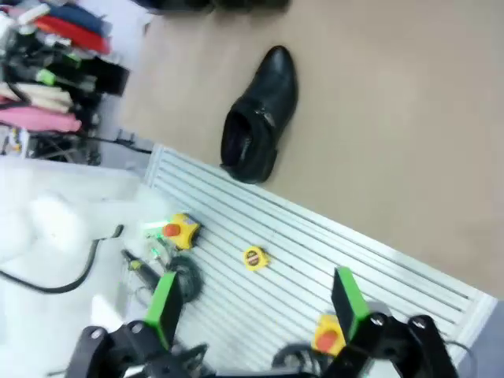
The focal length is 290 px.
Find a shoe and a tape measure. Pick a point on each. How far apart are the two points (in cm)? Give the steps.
Shoe: pixel (257, 118), depth ≈ 46.1 cm
Tape measure: pixel (254, 257), depth ≈ 69.3 cm
Gap in the image plane ≈ 28.1 cm
Depth gap = 69.3 − 46.1 = 23.2 cm
Straight-line distance = √(gap in the image plane² + depth gap²) = √(28.1² + 23.2²) = 36.4 cm
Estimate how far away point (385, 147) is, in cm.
42.5
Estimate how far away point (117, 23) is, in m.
2.726
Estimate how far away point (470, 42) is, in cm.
33.1
